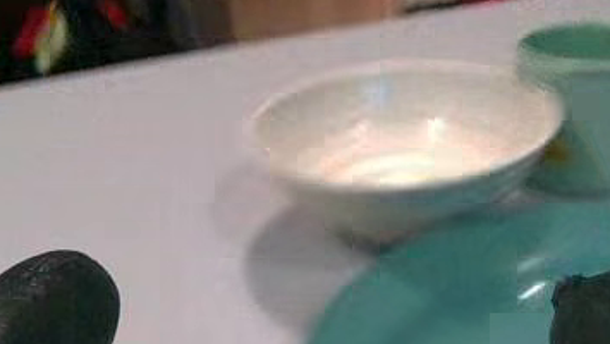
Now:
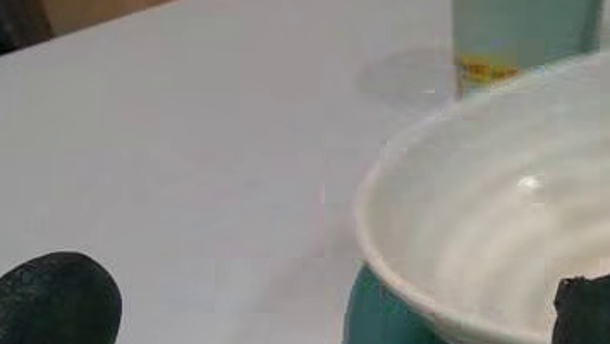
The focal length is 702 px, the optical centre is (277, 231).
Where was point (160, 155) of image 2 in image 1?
[250, 168]
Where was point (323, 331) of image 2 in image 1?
hidden
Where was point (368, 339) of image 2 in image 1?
out of view
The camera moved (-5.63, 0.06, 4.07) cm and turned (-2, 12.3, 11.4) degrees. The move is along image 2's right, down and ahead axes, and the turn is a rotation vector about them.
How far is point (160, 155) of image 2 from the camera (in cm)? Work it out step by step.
In image 1: (250, 168)
Lens distortion: small
Corrected for the turn = (250, 168) rotated by (2, -12.3, -11.4) degrees = (81, 163)
Shift in x = 81 − 160 = -79 px
Pixels from centre = 81 − 277 = -196 px
Depth = (focal length × move right − pixels from centre × move ahead) ÷ shift = (702 × (-5.63) − (-196) × 4.07) ÷ (-79) = (-3952.26 − (-797.72)) ÷ (-79) = -3154.54 ÷ (-79) = 39.9 cm
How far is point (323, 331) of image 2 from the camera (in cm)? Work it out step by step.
In image 1: hidden, so can't triangulate
Depth by eye ≈ 26.3 cm
